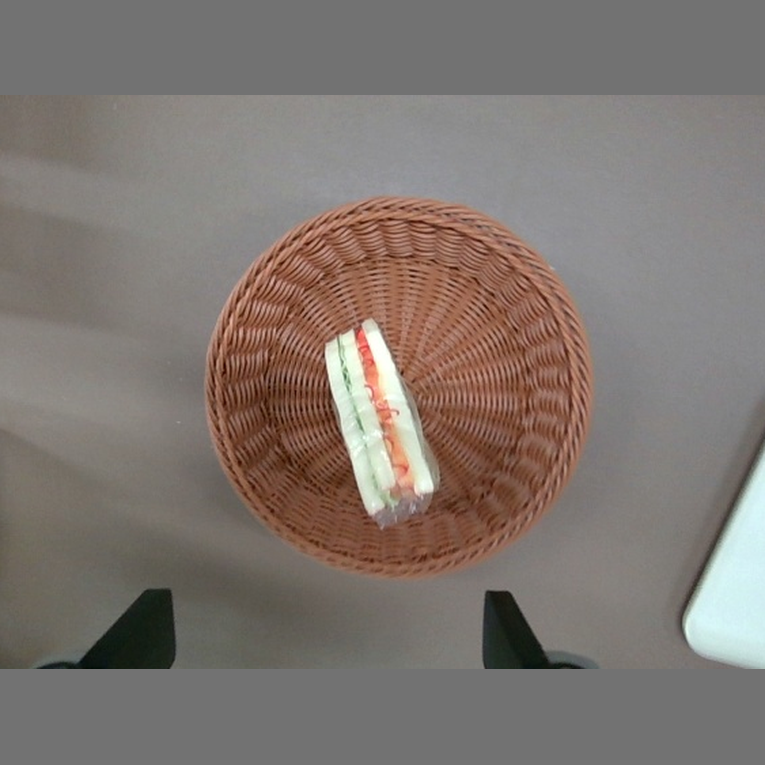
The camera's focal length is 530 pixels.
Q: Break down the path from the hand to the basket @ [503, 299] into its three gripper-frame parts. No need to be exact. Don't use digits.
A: five inches right, four inches up, eleven inches forward
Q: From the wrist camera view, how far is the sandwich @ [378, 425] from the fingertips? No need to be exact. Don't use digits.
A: eight inches
